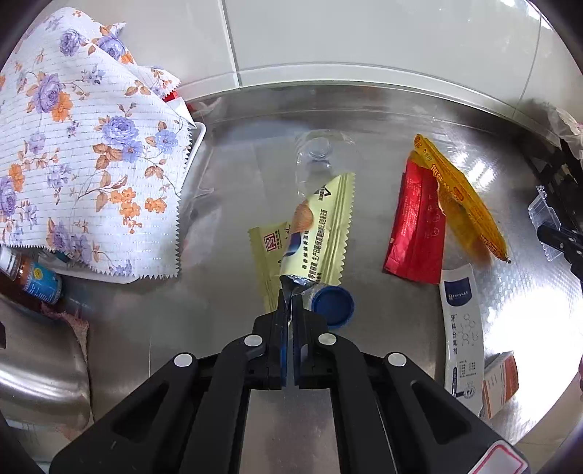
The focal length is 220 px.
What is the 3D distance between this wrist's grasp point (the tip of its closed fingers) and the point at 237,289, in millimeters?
68

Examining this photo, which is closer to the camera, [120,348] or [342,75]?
[120,348]

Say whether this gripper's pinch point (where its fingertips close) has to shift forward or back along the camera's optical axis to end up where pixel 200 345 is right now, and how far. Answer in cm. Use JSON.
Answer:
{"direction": "forward", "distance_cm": 2.8}

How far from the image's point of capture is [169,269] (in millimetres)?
186

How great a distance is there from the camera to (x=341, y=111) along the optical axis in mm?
309

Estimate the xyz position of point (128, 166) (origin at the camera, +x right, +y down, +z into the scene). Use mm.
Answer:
(-152, -68, 162)

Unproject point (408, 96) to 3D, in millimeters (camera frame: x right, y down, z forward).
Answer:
(195, -236, 276)

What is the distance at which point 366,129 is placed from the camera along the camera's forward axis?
11.04 inches

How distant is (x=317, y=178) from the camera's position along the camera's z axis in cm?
23.5

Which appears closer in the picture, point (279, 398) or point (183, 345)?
point (279, 398)

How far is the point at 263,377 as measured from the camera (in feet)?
0.212

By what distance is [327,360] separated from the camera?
72mm

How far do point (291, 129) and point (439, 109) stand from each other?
0.277 metres

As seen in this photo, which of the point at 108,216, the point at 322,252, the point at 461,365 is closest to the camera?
the point at 322,252

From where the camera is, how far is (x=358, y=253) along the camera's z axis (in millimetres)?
189

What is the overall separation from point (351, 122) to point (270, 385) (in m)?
0.332

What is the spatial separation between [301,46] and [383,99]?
154mm

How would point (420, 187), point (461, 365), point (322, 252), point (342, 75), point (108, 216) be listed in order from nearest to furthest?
point (322, 252) → point (461, 365) → point (108, 216) → point (420, 187) → point (342, 75)

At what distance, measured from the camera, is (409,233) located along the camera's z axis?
18.4 centimetres

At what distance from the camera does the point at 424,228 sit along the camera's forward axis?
183mm

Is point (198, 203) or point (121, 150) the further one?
point (198, 203)

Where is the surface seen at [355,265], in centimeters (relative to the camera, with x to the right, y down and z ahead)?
(5.6, 2.3, 18.4)

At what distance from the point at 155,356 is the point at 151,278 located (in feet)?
0.239

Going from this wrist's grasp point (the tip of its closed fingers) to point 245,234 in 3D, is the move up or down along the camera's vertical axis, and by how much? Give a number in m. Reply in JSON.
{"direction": "up", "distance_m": 0.039}

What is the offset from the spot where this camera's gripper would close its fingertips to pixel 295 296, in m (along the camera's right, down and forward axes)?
(0.003, -0.007, -0.026)

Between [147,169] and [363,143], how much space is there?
0.843ft

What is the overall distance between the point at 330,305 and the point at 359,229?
80 millimetres
